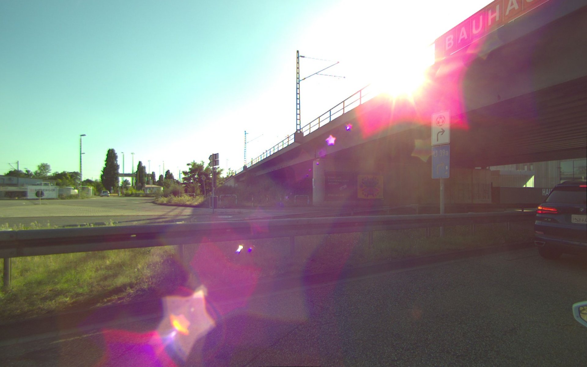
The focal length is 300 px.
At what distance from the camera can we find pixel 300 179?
76.5 m

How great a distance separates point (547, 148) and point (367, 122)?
62.4 feet

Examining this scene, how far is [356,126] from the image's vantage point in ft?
78.1

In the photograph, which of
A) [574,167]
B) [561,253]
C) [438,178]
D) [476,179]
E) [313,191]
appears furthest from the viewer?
[574,167]

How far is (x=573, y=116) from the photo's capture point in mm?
14826

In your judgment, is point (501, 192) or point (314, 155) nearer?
point (314, 155)

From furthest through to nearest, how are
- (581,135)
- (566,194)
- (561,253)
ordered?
1. (581,135)
2. (561,253)
3. (566,194)

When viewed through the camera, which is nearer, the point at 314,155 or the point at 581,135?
the point at 581,135

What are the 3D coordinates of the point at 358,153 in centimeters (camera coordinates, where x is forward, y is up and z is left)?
(3114, 320, -646)

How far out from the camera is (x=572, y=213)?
5.88 m

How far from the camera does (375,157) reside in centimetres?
3419

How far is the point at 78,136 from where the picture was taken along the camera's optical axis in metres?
49.5

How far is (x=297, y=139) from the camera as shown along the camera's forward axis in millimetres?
30266

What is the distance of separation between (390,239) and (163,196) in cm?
2851

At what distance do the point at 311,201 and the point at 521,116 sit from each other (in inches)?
759

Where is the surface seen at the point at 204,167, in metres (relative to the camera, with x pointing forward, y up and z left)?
(53.96, 3.17, 16.32)

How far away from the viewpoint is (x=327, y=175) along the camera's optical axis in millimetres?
30796

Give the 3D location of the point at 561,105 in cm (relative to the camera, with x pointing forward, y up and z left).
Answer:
(1291, 331, -1139)

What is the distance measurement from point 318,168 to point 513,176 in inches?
1341

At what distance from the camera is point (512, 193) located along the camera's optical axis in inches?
1785

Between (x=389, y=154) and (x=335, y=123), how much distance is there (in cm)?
1160

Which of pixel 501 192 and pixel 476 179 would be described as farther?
pixel 501 192

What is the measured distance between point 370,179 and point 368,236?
26675mm
